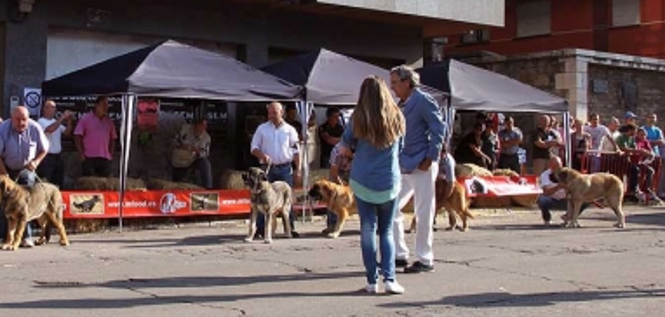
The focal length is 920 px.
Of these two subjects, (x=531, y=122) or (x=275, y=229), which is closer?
(x=275, y=229)

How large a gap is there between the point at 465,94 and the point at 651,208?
5591 mm

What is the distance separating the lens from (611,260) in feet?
35.4

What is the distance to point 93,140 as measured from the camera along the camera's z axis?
14604 millimetres

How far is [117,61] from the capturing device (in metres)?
14.1

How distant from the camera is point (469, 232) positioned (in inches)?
548

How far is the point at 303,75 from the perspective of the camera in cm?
1519

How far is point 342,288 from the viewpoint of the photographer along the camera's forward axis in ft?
27.6

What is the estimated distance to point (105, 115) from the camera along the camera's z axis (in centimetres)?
1474

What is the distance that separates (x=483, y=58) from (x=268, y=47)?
29.0ft

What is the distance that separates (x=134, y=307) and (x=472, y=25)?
15757 mm

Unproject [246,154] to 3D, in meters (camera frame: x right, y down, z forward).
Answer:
(-1.81, -0.09, 19.31)

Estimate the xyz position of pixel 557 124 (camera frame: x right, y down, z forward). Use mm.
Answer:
(4945, -744, 20859)

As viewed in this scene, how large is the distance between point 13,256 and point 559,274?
597cm

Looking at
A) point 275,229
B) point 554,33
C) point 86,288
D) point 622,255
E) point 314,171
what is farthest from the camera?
point 554,33

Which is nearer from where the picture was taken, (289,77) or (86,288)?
(86,288)

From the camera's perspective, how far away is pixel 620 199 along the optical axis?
14.9 metres

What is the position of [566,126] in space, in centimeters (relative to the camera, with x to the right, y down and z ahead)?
(448, -62, 1820)

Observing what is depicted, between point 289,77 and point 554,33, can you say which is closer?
point 289,77

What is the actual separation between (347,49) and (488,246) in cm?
971

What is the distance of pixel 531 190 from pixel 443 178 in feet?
19.5

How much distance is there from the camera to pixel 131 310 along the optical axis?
7.12 meters

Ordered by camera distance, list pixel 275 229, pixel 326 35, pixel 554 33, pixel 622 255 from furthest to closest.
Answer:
1. pixel 554 33
2. pixel 326 35
3. pixel 275 229
4. pixel 622 255
